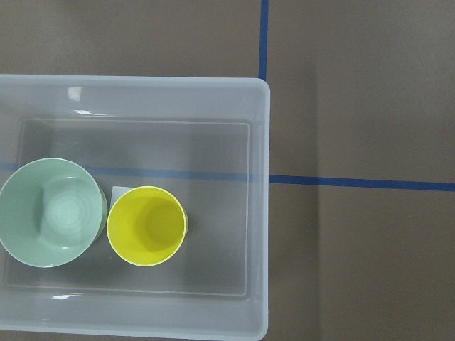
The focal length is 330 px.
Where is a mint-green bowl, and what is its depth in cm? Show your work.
Position in the image: (53, 212)
Endpoints: (53, 158), (53, 266)
Span in the image = 266 - 158 = 108 px
Physical span ≈ 12.0 cm
Depth = focal length * physical span / span in the image = 330 * 12.0 / 108 = 36.7 cm
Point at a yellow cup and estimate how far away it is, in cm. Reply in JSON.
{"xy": [146, 226], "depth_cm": 39.7}
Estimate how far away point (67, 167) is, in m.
0.39
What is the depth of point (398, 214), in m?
0.40
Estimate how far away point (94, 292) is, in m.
0.40
